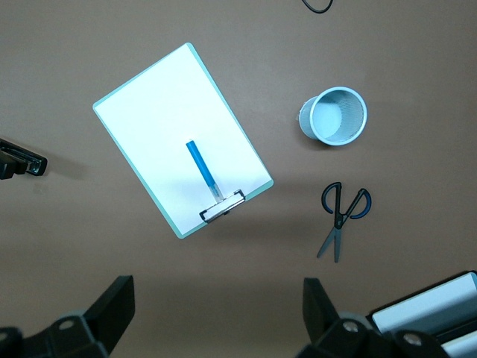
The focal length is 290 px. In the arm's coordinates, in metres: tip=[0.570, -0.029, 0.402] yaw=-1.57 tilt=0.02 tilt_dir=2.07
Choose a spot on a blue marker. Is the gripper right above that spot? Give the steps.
Blue marker: pixel (211, 183)
Where the gripper would land: (236, 185)
Offset right in the image: about -0.047 m
Offset up in the image: about 0.006 m
Image right, in the arm's axes = (cos(yaw), sin(yaw)) = (cos(-1.57), sin(-1.57)) = (0.001, -1.000)
Image up, in the arm's axes = (-sin(yaw), cos(yaw)) = (1.000, 0.001)
Move = offset right * image right + offset up * image up = -0.047 * (0.001, -1.000) + 0.006 * (1.000, 0.001) = (0.006, 0.047) m
Goal = tip + move = (0.570, -0.029) + (0.006, 0.047) = (0.576, 0.018) m
Distance to move = sqrt(0.006^2 + 0.047^2) = 0.047 m
Lined up (within 0.02 m)? 0.047 >= 0.02, so no
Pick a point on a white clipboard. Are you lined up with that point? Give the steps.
White clipboard: pixel (173, 104)
Where the gripper would land: (236, 185)
Offset right in the image: about -0.115 m
Offset up in the image: about 0.155 m
Image right, in the arm's axes = (cos(yaw), sin(yaw)) = (cos(-1.57), sin(-1.57)) = (0.001, -1.000)
Image up, in the arm's axes = (-sin(yaw), cos(yaw)) = (1.000, 0.001)
Move = offset right * image right + offset up * image up = -0.115 * (0.001, -1.000) + 0.155 * (1.000, 0.001) = (0.155, 0.115) m
Goal = tip + move = (0.570, -0.029) + (0.155, 0.115) = (0.725, 0.086) m
Distance to move = sqrt(0.155^2 + 0.115^2) = 0.193 m
Lined up (within 0.02 m)? 0.193 >= 0.02, so no
